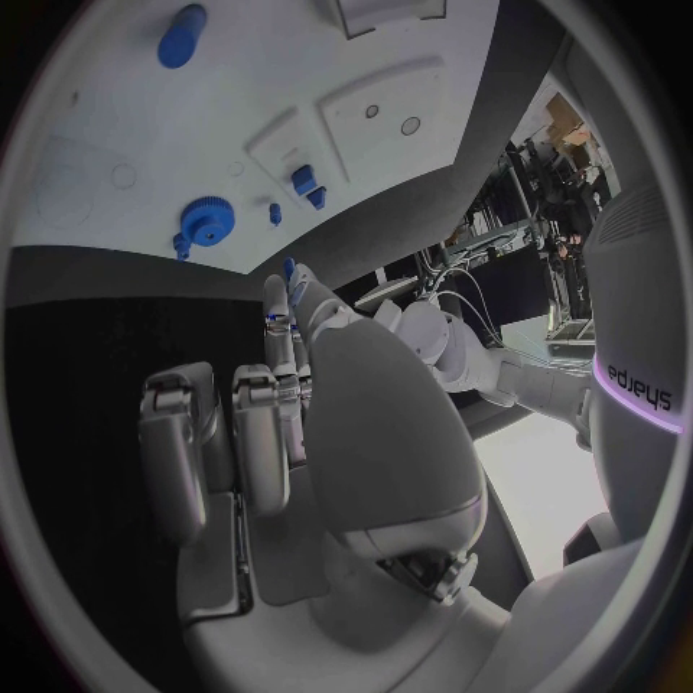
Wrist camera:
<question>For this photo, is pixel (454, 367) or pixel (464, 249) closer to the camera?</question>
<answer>pixel (454, 367)</answer>
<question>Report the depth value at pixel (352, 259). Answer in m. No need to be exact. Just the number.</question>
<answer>0.50</answer>
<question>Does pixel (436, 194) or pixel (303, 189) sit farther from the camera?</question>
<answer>pixel (436, 194)</answer>
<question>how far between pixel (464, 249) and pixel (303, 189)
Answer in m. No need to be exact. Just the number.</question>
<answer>1.12</answer>
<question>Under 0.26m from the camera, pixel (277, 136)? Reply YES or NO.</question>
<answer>YES</answer>
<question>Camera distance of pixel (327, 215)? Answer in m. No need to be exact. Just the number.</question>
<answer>0.27</answer>
